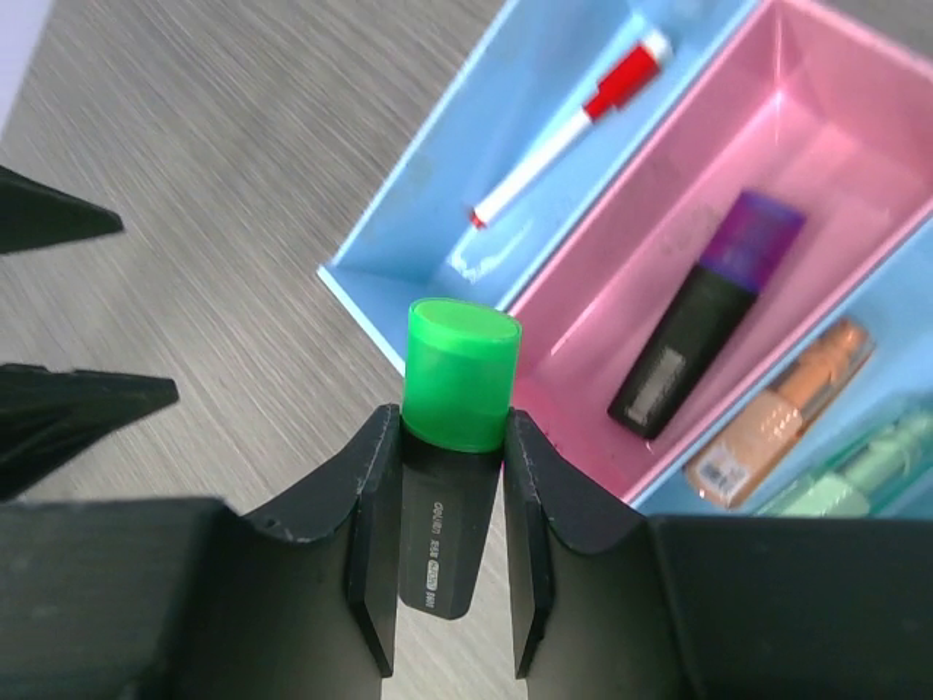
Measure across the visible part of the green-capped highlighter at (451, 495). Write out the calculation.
Real size ~ 8.3 cm
Edge pixels: (441, 618), (467, 302)
Apparent size = sqrt((467 - 441)**2 + (618 - 302)**2) = 317 px
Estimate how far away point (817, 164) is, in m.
0.218
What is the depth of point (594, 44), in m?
0.246
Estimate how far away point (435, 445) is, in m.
0.127
